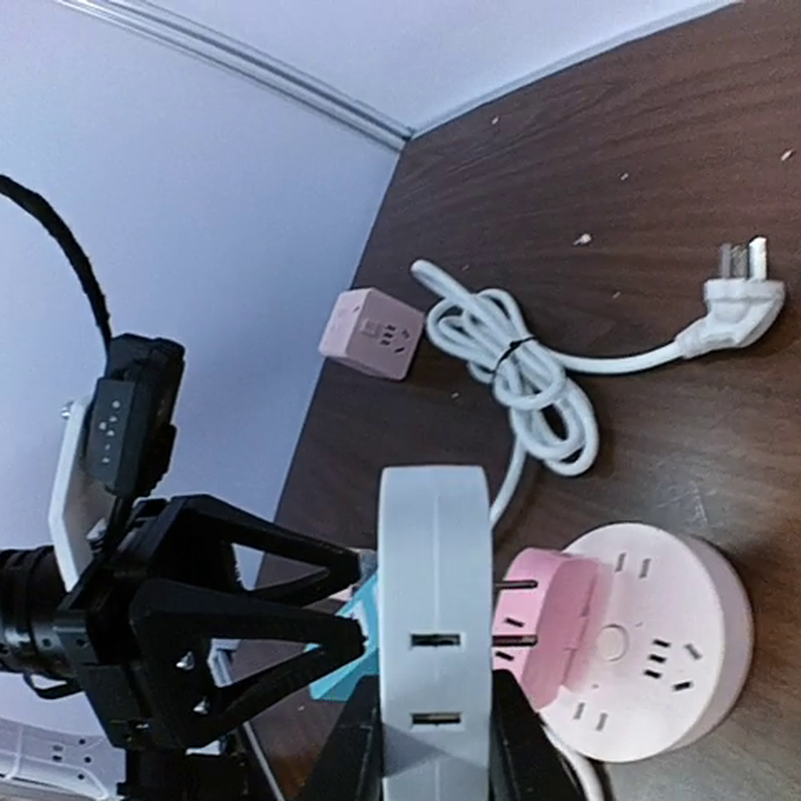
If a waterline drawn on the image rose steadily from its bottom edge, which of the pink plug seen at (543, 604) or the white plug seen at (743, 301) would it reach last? the white plug
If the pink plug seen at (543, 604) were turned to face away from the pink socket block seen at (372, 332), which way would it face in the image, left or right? right
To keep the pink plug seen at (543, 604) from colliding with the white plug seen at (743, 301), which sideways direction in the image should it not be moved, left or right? right
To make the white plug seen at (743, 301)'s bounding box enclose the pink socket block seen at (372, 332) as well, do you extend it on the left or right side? left
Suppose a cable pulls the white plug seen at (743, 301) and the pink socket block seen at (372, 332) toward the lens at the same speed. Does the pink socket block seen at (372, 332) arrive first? no
